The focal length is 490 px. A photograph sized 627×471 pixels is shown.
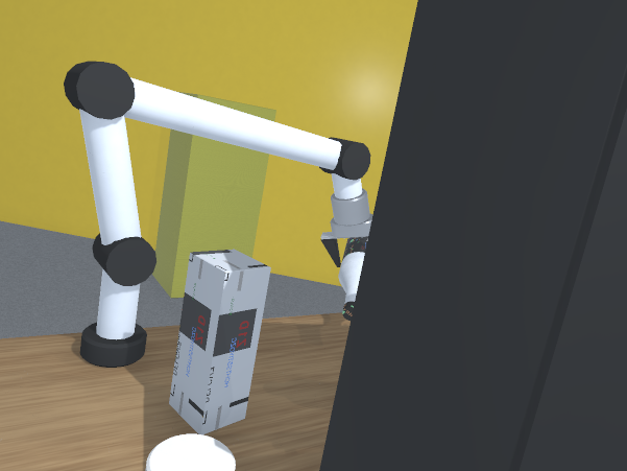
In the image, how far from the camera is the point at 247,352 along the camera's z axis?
0.592 m

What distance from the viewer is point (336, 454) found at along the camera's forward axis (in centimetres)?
49.7

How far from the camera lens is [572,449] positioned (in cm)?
29.4

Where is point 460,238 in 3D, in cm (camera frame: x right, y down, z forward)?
(10.4, 0.2, 34.4)

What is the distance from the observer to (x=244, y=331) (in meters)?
0.578

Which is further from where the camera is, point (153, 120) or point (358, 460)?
point (153, 120)

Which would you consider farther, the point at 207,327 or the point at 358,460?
the point at 207,327

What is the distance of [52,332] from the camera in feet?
7.986

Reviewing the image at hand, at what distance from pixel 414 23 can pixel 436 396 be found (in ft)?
1.032

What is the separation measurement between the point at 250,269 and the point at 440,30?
31.7cm

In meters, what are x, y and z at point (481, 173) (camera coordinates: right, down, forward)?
(0.114, -0.042, 0.329)

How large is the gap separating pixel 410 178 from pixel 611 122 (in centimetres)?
18.3

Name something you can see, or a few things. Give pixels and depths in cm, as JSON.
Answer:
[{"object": "box", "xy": [218, 337], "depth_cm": 55.1}]

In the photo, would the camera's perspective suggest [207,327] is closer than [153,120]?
Yes

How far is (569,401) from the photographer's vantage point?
0.924 ft

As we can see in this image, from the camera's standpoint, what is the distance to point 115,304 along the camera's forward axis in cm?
67.3

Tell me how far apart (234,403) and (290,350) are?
23.9 centimetres

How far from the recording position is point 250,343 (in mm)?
591
